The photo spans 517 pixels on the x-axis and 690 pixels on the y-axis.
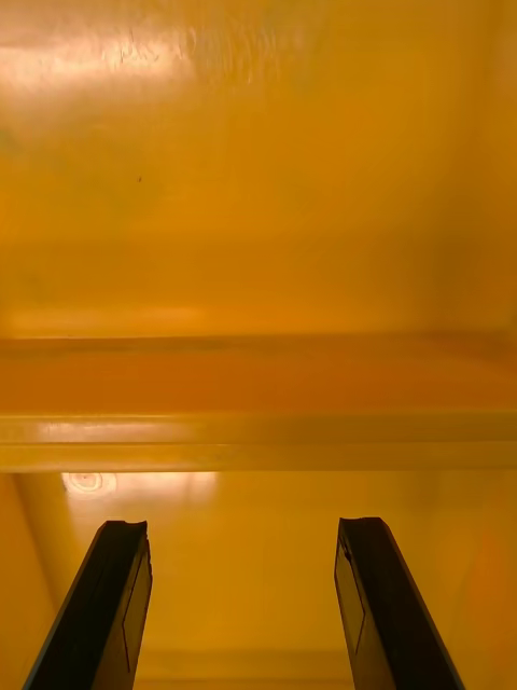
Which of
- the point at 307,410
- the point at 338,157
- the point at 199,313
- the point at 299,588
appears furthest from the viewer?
the point at 299,588

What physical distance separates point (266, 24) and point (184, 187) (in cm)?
7.4

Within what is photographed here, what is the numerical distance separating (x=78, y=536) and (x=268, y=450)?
188 mm

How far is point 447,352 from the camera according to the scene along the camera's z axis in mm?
207

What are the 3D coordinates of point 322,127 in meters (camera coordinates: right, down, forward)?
(0.033, -0.091, 0.185)

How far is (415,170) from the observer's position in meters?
0.192

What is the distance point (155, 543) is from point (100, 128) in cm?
25.3

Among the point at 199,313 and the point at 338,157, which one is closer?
the point at 338,157

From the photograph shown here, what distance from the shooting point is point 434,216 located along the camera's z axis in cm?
19.9

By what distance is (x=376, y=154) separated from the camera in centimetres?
18.9

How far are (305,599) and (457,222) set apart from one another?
27.3 centimetres

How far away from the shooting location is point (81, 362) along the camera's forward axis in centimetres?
21.0

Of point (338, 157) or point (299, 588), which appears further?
point (299, 588)

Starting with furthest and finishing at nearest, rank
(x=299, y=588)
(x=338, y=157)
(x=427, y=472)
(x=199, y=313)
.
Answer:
(x=299, y=588), (x=427, y=472), (x=199, y=313), (x=338, y=157)

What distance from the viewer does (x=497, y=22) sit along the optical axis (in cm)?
16.9

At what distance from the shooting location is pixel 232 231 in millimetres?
204

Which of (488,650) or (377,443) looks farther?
(488,650)

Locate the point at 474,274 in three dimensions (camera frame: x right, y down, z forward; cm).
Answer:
(11.3, -3.0, 21.0)

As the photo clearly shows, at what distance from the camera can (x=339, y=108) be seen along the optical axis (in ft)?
0.599

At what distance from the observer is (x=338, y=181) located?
0.194 meters

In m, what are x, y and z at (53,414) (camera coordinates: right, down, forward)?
(-0.079, 0.032, 0.171)

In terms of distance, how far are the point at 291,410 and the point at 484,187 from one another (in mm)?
137

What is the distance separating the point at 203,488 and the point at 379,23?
256 mm
